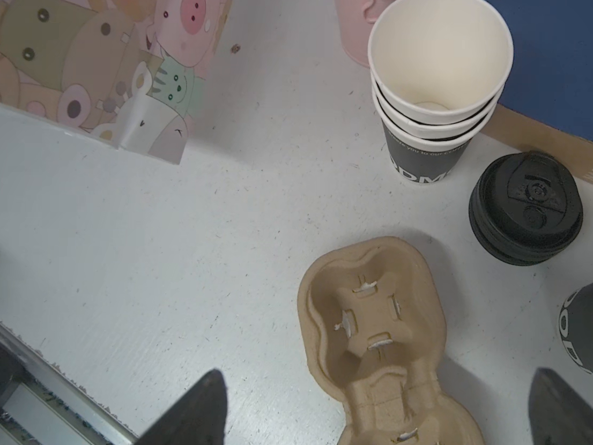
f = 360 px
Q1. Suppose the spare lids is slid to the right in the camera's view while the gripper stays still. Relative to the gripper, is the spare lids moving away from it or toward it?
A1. away from it

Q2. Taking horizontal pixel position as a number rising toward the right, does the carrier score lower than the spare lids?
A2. yes

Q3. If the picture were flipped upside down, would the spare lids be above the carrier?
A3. no

